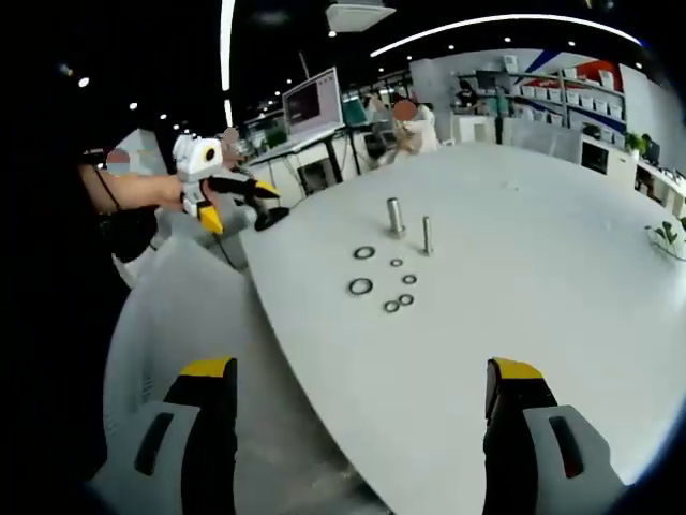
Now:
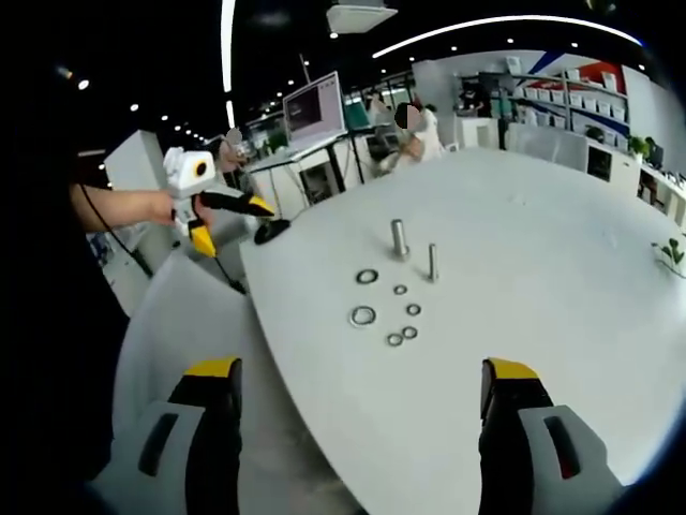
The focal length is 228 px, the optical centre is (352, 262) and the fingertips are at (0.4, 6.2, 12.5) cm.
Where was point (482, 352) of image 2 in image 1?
[480, 333]
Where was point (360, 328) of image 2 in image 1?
[357, 297]
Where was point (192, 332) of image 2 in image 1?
[193, 307]
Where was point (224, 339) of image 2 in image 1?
[224, 321]
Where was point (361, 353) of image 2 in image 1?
[359, 321]
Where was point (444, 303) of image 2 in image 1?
[439, 275]
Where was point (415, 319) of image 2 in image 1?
[411, 287]
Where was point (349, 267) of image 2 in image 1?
[347, 245]
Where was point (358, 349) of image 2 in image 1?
[356, 317]
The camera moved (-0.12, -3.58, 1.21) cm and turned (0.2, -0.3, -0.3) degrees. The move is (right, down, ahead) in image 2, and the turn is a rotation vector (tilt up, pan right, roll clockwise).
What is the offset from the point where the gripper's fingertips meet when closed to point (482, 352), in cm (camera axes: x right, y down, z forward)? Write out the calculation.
Same point in image 1: (480, 333)
Lens distortion: too large to triangulate
Depth: about 20.3 cm
Right of the camera: about 14.1 cm
Down from the camera: about 9.7 cm
From the fingertips = (right, down, depth) - fingertips = (14.1, 9.7, 20.3) - (0.4, 6.2, 12.5) = (13.7, 3.5, 7.8) cm
Between the fingers? no
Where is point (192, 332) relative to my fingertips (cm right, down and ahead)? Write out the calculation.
Same point in image 1: (193, 307)
Lens distortion: too large to triangulate
Depth: about 24.4 cm
Right of the camera: about -21.8 cm
Down from the camera: about 9.4 cm
From the fingertips = (right, down, depth) - fingertips = (-21.8, 9.4, 24.4) - (0.4, 6.2, 12.5) = (-22.2, 3.2, 11.9) cm
Between the fingers? no
